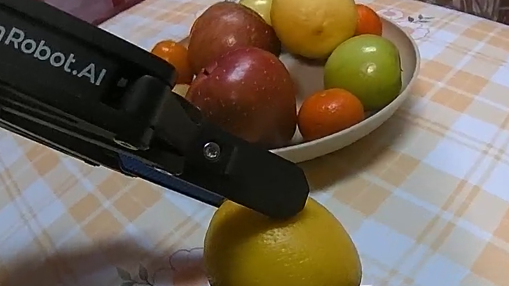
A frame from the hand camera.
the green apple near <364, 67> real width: 0.05m
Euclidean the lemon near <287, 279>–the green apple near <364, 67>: 0.16m
